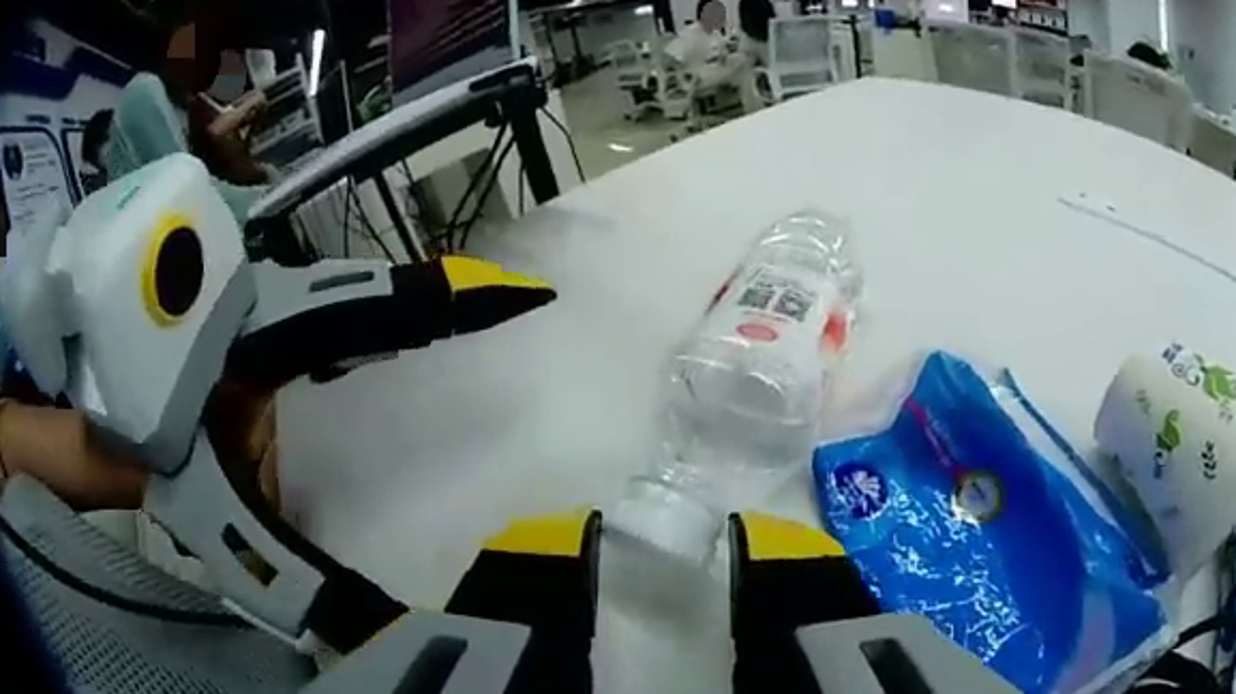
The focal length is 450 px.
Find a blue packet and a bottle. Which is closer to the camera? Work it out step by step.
Blue packet: at (969, 532), depth ≈ 10.8 cm
Bottle: at (750, 371), depth ≈ 13.6 cm
Depths: 10.8 < 13.6
Closer to the camera: blue packet
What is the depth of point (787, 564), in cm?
8.3
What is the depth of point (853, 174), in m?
0.379
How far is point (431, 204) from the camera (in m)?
2.334
